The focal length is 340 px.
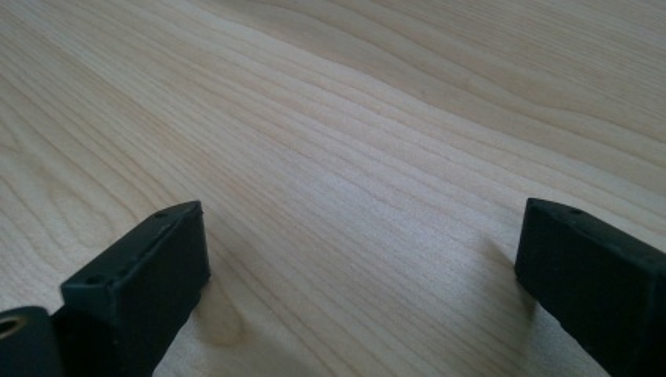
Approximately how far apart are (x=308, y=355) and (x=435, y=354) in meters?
0.033

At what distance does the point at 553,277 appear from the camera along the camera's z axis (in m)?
0.073

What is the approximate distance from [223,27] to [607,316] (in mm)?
160

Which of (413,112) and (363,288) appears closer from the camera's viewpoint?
(363,288)

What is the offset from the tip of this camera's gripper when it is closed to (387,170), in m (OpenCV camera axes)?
(0.010, -0.012, 0.002)

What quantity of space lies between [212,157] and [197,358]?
0.203ft

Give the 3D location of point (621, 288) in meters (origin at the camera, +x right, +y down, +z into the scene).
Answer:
(0.049, 0.017, 0.058)

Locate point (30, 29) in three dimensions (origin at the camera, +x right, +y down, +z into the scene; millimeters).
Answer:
(-130, -68, 146)

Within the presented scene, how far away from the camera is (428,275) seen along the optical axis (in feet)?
0.323

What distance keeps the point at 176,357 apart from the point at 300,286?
1.43 inches

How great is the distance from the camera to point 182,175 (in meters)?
0.113

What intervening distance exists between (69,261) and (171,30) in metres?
0.101

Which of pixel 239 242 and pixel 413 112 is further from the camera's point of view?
pixel 413 112

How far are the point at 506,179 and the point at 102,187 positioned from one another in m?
0.133

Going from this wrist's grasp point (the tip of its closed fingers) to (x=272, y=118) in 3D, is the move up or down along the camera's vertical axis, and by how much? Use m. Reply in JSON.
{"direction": "up", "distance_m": 0.032}

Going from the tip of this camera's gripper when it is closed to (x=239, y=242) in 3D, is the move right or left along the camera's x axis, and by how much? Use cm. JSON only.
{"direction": "left", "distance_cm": 3.7}

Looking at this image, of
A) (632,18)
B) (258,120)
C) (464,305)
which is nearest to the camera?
(464,305)

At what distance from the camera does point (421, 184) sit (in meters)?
0.112

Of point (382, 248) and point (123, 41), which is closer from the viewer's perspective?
point (382, 248)

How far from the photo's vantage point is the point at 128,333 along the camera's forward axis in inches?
2.22

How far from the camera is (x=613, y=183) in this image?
113 mm

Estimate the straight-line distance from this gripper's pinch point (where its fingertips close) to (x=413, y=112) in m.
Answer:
0.043

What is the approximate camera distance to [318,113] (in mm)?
126

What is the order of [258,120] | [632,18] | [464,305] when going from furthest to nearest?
[632,18] → [258,120] → [464,305]

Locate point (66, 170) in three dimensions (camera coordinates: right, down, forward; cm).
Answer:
(-8.9, -0.6, 11.4)

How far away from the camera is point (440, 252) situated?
102mm

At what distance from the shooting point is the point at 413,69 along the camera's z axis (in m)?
0.136
